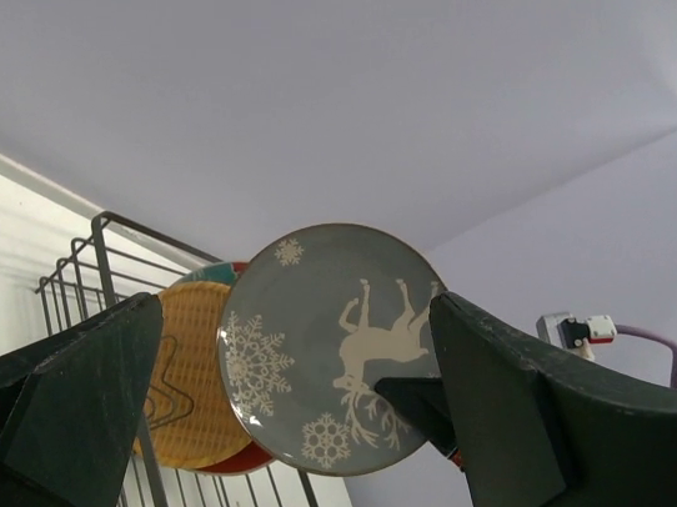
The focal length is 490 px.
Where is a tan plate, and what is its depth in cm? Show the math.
Location: (195, 428)
Edge pixels: (178, 285), (203, 465)
Span in pixels = √((203 - 178)² + (465 - 285)²) = 182 px
Real span ≈ 17.5 cm
Distance = focal length · real span / span in pixels = 490 · 17.5 / 182 = 47.1 cm
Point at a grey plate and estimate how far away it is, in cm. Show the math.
Location: (320, 322)
Edge pixels: (321, 472), (335, 225)
Span in pixels = √((335 - 321)² + (472 - 225)²) = 247 px
Real span ≈ 20.0 cm
Distance = focal length · real span / span in pixels = 490 · 20.0 / 247 = 39.7 cm
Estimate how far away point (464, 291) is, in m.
1.03
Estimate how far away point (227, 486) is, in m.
0.59
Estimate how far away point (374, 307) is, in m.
0.42
